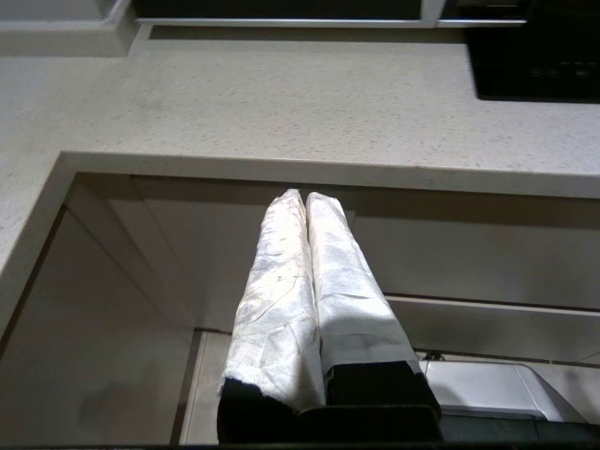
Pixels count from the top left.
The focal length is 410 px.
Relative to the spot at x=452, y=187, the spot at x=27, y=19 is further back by 81 millimeters.
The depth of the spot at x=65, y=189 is 463 millimeters.
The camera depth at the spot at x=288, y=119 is 473 millimeters.
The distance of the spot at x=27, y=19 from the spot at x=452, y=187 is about 602 millimeters.
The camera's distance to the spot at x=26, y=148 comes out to 458 millimeters.
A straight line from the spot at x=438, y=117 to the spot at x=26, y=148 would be 481 millimeters long.
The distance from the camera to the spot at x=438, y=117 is 470 millimeters.
